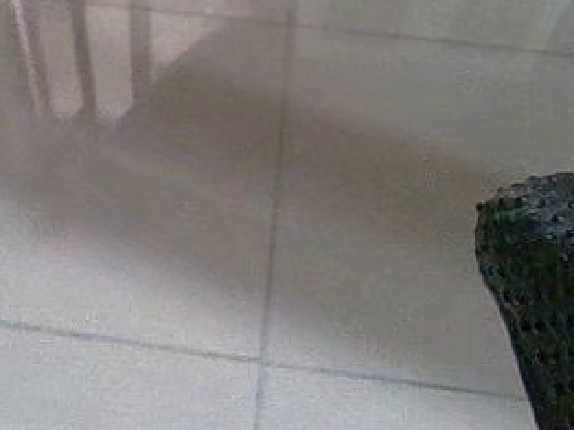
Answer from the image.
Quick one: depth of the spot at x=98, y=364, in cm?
72.3cm

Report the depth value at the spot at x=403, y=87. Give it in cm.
94.2cm

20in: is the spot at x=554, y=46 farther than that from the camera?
yes

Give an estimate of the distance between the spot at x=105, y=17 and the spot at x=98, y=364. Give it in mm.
486mm

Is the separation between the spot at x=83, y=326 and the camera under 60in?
yes

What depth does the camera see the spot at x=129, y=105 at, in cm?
89.4cm

